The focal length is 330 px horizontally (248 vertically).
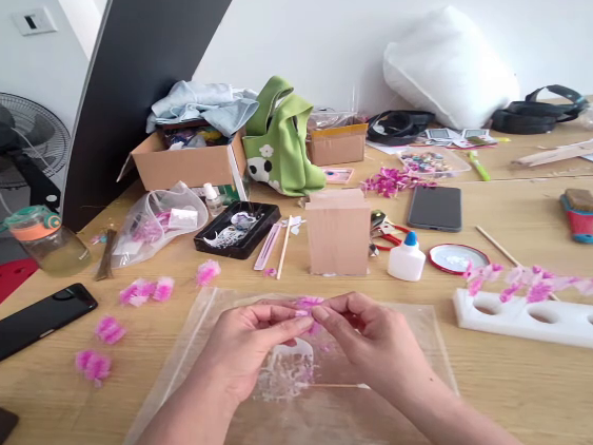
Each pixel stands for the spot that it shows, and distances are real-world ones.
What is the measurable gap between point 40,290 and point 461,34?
1254 mm

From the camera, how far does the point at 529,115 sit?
94.0 centimetres

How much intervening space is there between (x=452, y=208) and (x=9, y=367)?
0.72 m

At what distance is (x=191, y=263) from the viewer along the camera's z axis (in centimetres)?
53.4

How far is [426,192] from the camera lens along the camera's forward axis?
2.243 ft

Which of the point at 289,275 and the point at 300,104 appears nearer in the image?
the point at 289,275

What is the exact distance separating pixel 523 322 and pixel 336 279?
20.5cm

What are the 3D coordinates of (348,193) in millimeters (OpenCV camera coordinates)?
(97, -77, 666)

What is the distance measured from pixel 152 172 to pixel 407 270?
1.589 ft

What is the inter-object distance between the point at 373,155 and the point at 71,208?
0.71m

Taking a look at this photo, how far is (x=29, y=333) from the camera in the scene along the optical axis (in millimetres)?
418

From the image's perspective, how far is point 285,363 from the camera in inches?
14.86

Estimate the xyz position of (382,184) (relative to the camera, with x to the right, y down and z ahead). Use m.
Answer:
(0.171, -0.105, 0.701)

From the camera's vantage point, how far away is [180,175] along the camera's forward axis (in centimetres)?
60.9

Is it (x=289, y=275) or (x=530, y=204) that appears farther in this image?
(x=530, y=204)

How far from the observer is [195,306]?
45.0 cm

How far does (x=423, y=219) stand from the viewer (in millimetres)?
599

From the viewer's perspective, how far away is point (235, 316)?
0.32 m

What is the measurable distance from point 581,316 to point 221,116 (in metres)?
0.64

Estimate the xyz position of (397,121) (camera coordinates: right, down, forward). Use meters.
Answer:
(0.297, -0.405, 1.023)
